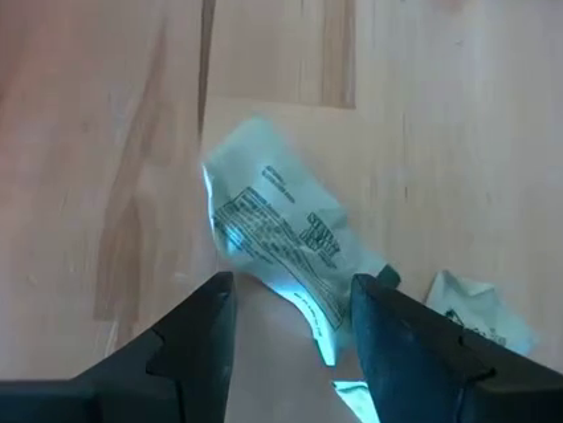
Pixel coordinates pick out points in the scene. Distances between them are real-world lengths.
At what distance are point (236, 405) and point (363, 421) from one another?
0.031 meters

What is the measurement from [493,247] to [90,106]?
0.389ft

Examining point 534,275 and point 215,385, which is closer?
point 215,385

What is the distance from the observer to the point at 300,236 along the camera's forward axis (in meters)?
0.108

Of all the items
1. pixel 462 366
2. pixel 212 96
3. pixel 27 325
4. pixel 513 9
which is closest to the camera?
pixel 462 366

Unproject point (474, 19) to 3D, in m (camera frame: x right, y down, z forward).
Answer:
(0.062, -0.061, 0.141)

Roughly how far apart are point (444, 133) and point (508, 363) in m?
0.081

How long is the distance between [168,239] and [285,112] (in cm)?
4.9

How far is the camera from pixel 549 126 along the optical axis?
136 millimetres

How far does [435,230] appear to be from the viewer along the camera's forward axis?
4.81 inches

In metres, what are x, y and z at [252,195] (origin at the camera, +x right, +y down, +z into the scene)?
(-0.008, -0.004, 0.109)

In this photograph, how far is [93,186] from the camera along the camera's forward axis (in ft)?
0.360

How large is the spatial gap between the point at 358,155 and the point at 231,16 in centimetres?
5.6

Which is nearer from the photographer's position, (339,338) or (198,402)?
(198,402)

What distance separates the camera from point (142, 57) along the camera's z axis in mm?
120

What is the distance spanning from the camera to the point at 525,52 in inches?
5.56

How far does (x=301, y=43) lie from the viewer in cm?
12.9

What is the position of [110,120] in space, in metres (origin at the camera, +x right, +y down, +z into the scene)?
(-0.047, -0.025, 0.114)

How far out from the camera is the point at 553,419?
0.150ft

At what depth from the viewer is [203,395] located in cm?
6.8

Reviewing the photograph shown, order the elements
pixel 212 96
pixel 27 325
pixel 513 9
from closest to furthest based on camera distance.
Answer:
pixel 27 325 → pixel 212 96 → pixel 513 9

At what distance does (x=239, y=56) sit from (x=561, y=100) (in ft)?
0.332

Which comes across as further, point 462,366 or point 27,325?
point 27,325
